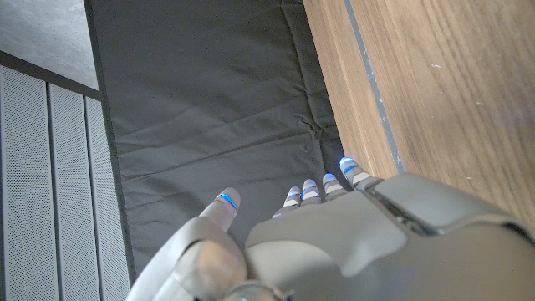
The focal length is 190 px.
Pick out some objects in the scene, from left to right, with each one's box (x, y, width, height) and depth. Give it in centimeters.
white perforated panel: [49, 84, 50, 216]; 110.5 cm
white perforated panel: [86, 98, 44, 202]; 126.4 cm
black fabric sheet: [89, 0, 254, 274]; 65.1 cm

